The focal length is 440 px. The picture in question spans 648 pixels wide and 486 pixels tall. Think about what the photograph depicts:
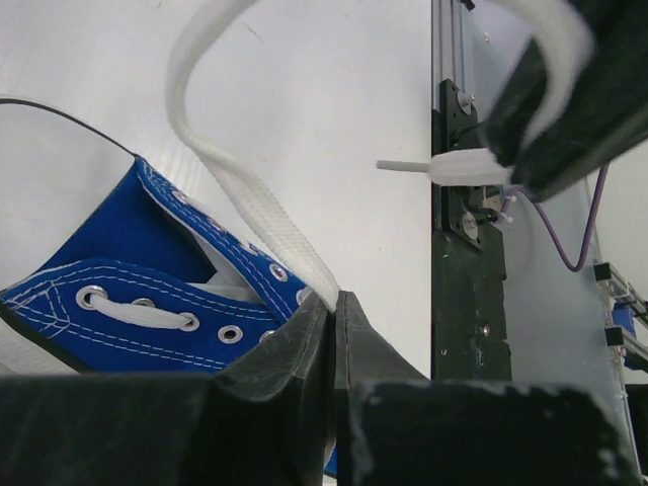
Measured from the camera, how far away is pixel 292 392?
0.217ft

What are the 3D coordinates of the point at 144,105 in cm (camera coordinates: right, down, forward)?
(-9.2, -7.1, 23.2)

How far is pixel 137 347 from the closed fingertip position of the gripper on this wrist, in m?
0.080

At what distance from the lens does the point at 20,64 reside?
0.643ft

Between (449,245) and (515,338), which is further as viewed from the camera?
(515,338)

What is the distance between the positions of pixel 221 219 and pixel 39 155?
0.102 meters

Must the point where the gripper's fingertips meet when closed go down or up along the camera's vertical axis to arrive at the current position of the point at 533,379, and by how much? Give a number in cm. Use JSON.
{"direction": "down", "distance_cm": 13.4}

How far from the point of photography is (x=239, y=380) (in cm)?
7.5

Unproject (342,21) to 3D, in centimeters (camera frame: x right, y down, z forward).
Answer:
(1.7, -19.4, 38.5)

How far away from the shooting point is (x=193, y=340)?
0.581 feet

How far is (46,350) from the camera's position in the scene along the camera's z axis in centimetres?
15.3

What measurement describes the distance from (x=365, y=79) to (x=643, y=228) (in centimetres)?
236.0

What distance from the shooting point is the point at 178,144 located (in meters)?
0.240

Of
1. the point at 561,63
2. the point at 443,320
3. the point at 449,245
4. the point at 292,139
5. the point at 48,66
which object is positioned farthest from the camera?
the point at 449,245

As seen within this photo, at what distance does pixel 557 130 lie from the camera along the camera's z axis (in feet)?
0.228

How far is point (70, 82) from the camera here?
0.209 metres

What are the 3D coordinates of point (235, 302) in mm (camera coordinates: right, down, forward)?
(-35, 23, 175)

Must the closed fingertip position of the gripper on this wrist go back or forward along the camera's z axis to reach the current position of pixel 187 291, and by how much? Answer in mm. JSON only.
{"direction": "forward", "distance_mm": 20}

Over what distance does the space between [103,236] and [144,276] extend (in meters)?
0.020

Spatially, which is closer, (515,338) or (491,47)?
(515,338)

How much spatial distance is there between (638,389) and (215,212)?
1.052m

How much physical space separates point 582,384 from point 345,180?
49.0cm

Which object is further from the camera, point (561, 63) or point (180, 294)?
point (180, 294)

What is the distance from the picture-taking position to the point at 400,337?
1.079ft

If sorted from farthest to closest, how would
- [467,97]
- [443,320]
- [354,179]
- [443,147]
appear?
1. [467,97]
2. [443,147]
3. [443,320]
4. [354,179]

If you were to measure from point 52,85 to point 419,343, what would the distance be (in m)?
0.285

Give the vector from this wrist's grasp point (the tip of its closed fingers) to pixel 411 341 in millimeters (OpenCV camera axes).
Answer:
(64, 59, 188)
